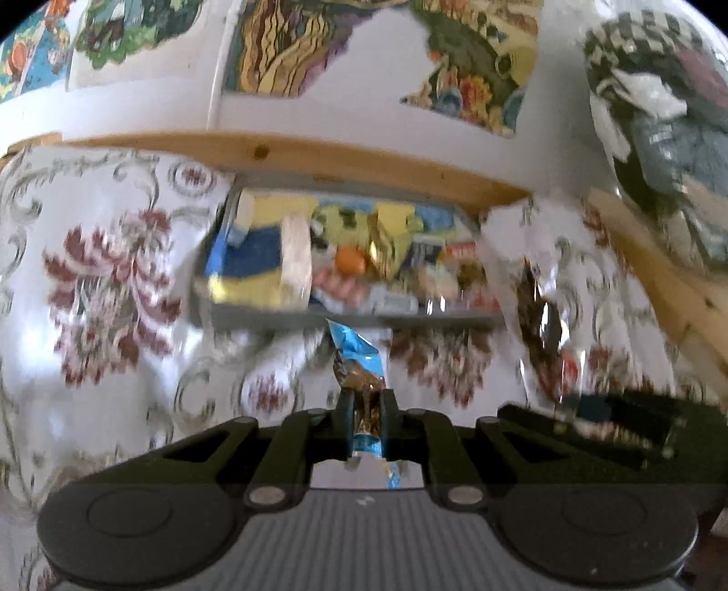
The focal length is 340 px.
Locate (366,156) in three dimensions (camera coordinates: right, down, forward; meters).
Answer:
(0.000, -0.240, 0.467)

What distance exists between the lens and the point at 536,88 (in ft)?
1.613

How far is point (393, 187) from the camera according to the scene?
0.504 m

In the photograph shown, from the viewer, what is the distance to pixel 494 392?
0.332m

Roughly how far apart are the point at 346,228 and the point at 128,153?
12.37 inches

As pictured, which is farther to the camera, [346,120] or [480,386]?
[346,120]

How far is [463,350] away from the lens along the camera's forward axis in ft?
1.120

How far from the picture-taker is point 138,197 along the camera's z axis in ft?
0.941

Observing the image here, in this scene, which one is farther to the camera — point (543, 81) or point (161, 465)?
point (543, 81)

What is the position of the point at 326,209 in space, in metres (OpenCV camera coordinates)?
(-0.059, -0.154, 0.470)

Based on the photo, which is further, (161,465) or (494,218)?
(494,218)

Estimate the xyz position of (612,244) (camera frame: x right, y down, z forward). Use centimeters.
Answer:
(38.5, -11.3, 41.9)

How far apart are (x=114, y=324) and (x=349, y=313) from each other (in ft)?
0.714

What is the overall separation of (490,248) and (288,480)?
0.458 meters

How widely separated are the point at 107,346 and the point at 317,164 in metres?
0.372

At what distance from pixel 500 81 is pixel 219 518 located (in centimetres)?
69.4

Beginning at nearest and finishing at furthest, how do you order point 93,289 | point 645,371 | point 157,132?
point 93,289 < point 645,371 < point 157,132

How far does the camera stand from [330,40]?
1.303ft

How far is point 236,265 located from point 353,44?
1.320 feet

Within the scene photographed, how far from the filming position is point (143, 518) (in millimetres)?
44

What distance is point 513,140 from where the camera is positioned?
554mm

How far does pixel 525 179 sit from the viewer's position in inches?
23.88

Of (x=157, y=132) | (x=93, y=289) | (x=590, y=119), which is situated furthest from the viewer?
(x=590, y=119)
